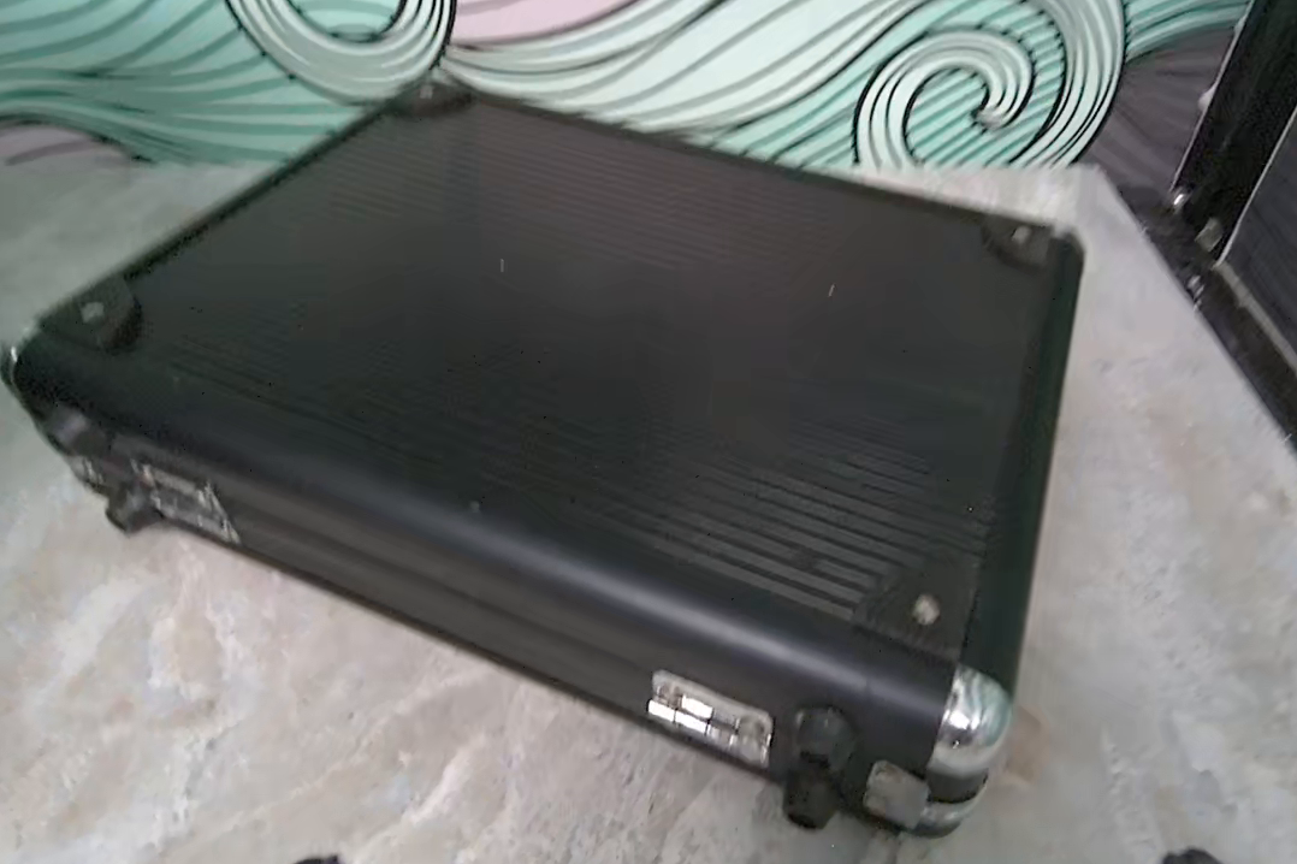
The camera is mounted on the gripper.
the black case width: 29.3cm
the black case range from camera: 23.5cm
